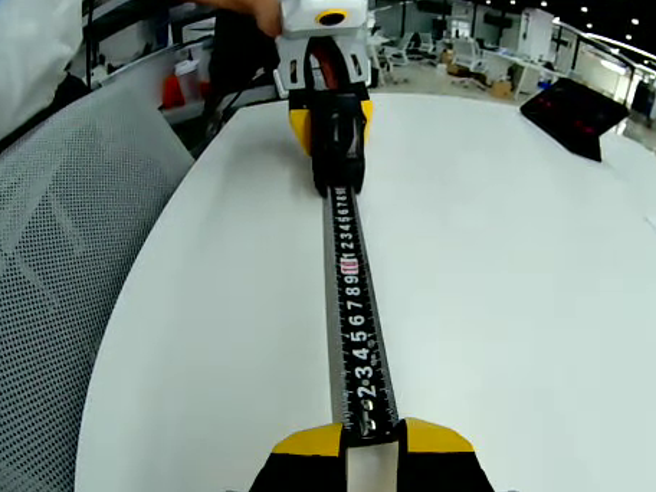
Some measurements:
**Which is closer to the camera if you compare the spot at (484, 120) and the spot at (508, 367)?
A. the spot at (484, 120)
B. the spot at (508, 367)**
B

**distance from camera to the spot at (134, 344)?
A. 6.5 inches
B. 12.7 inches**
A

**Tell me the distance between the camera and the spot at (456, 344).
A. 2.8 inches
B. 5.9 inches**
B

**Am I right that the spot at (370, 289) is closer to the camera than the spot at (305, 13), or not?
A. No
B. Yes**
B

